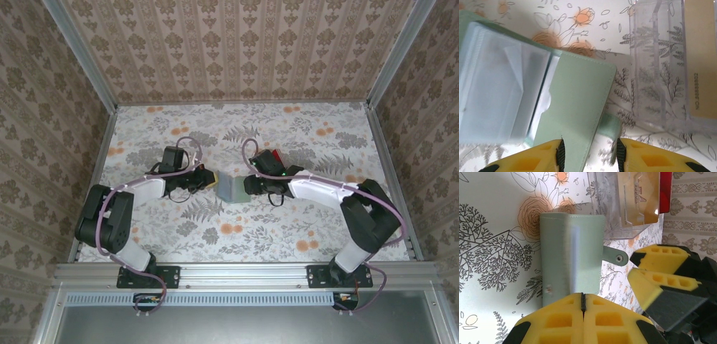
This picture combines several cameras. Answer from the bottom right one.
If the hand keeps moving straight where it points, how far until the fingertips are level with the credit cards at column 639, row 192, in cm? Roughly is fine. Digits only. 17
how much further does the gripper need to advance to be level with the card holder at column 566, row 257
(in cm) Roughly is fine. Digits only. 6
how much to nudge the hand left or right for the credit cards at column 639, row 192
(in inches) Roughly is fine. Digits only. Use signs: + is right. 3
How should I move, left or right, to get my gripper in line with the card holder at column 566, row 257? left
